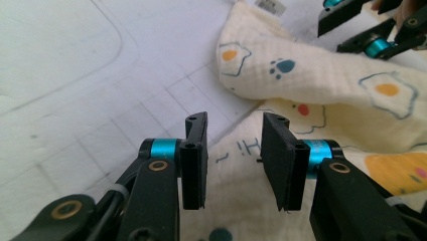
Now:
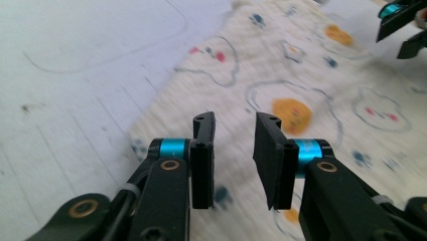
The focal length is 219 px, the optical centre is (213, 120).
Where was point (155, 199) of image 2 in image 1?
on the gripper
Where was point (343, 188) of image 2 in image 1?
on the gripper
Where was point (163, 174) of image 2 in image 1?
on the gripper
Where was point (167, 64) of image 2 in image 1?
[81, 128]
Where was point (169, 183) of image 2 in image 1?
on the gripper
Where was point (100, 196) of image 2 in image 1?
on the gripper
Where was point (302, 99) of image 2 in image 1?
hidden
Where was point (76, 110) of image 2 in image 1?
out of view
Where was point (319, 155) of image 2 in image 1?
on the gripper
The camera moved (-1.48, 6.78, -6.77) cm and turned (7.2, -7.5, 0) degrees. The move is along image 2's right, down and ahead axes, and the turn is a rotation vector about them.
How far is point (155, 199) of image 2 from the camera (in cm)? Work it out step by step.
Same point in image 1: it moves with the camera, so can't triangulate
Estimated depth ≈ 5.7 cm
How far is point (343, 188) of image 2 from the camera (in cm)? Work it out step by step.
Same point in image 1: it moves with the camera, so can't triangulate
Estimated depth ≈ 6.0 cm
